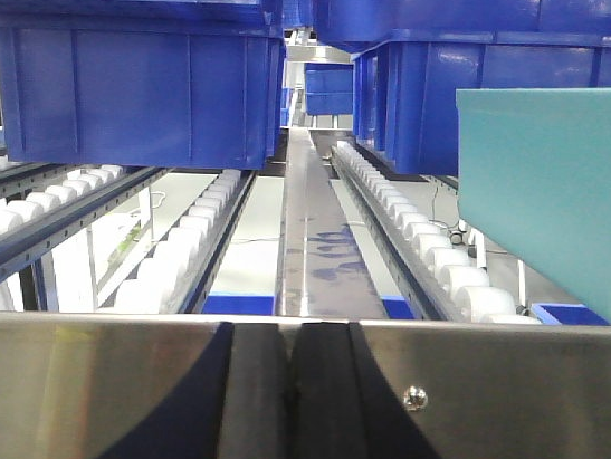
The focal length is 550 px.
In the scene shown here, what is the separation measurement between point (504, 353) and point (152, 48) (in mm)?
554

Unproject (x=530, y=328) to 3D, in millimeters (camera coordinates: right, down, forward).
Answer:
(74, 33, 191)

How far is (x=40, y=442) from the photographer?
0.182m

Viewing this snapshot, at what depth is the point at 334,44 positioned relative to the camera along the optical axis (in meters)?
0.810

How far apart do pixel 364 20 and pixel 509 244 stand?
0.471 m

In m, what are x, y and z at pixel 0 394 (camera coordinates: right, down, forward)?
(-0.101, 0.055, 0.183)

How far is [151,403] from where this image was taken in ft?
0.615

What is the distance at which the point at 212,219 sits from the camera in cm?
47.9

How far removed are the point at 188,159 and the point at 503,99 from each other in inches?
16.02

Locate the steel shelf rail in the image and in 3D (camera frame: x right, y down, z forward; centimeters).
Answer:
(82, 393), at (-7.4, 5.4, 18.4)

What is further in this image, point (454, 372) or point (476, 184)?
point (476, 184)

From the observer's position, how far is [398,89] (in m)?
0.685

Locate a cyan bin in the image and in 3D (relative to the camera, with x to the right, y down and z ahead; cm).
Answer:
(555, 203), at (13.2, -1.4, 30.0)

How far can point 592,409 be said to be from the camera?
193 millimetres

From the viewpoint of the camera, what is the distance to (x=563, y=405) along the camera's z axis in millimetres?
191

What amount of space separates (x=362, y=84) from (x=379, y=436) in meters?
1.055

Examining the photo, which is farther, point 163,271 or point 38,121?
point 38,121

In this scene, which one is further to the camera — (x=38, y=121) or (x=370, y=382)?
(x=38, y=121)

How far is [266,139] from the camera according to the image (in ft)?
2.239
